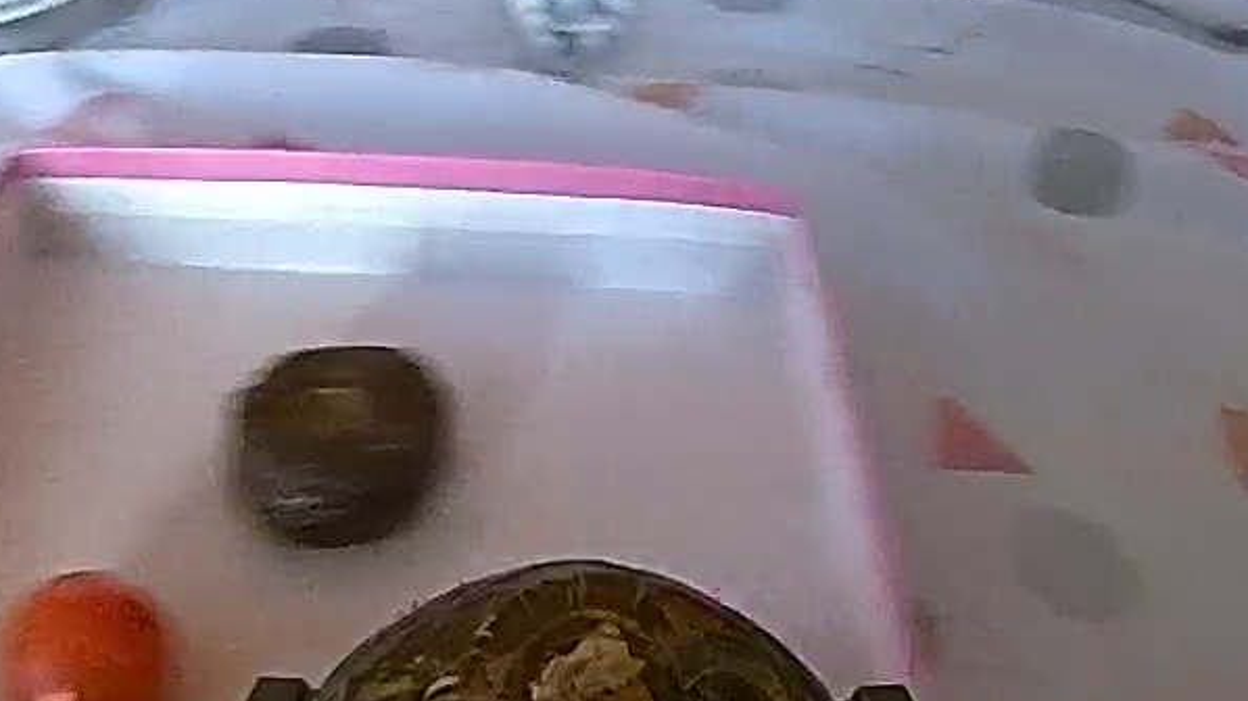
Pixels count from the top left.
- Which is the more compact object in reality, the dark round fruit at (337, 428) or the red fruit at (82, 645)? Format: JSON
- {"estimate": "red fruit"}
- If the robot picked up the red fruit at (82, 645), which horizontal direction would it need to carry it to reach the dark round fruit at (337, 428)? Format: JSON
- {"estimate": "right"}
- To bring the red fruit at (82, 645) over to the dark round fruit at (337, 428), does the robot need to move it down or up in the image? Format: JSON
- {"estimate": "up"}
